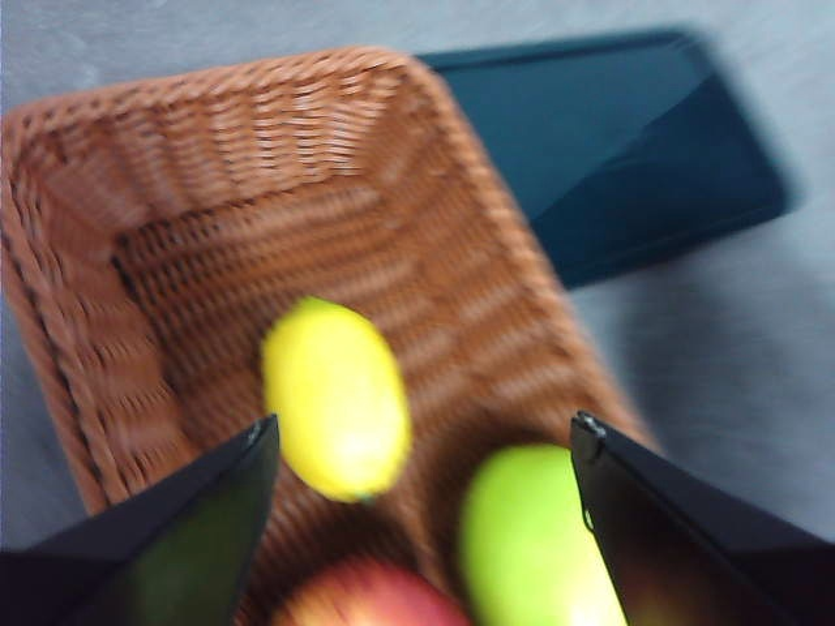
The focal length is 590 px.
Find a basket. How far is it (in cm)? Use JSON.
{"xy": [431, 248], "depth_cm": 30.1}
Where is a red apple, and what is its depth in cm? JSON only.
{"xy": [367, 597], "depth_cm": 19.0}
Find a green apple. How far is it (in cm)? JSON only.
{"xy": [527, 541], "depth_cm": 20.9}
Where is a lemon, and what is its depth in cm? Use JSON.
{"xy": [337, 398], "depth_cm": 22.1}
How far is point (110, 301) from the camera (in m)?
0.240
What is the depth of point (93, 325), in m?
0.217
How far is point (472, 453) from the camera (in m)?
0.285
